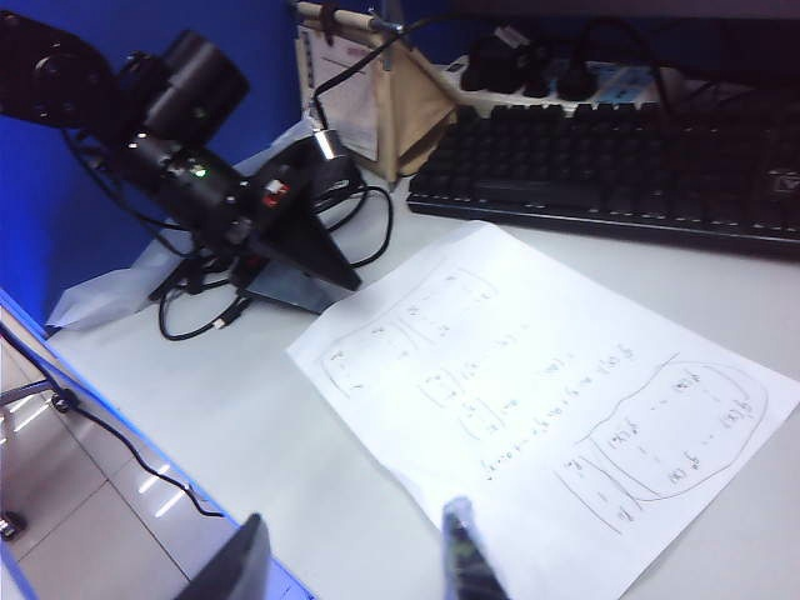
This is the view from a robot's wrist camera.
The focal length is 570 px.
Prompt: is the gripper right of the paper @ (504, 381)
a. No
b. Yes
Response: a. No

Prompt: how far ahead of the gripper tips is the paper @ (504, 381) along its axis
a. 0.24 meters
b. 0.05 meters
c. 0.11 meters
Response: a. 0.24 meters

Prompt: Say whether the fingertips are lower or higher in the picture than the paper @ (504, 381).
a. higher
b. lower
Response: b. lower

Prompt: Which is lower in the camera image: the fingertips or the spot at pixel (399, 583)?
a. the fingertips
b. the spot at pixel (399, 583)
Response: b. the spot at pixel (399, 583)

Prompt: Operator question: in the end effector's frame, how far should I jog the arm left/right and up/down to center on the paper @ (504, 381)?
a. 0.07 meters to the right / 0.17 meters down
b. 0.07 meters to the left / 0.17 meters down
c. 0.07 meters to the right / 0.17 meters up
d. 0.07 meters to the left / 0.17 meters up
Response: a. 0.07 meters to the right / 0.17 meters down

